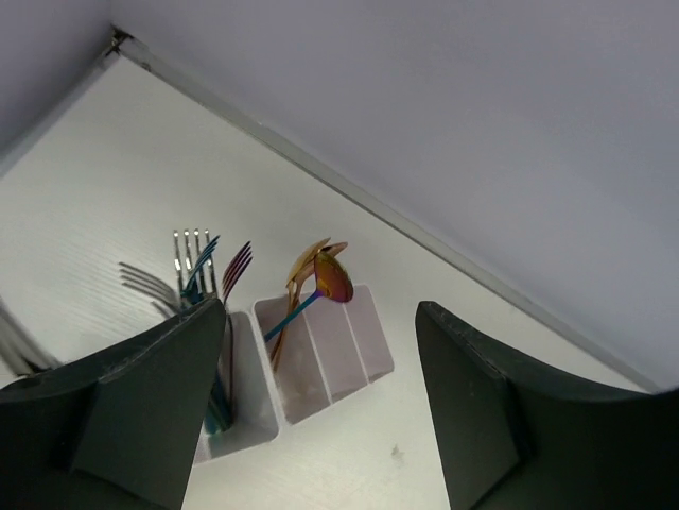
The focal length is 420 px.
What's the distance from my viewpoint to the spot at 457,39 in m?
About 0.356 m.
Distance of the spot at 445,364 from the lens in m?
About 0.112 m.
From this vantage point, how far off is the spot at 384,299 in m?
About 0.516 m.
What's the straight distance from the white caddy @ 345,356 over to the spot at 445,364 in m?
About 0.271 m.
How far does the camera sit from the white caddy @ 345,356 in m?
About 0.375 m.
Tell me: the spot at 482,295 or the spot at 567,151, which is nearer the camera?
The spot at 567,151.
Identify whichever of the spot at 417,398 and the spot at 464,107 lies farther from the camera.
The spot at 417,398.
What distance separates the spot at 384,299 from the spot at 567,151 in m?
About 0.254 m.
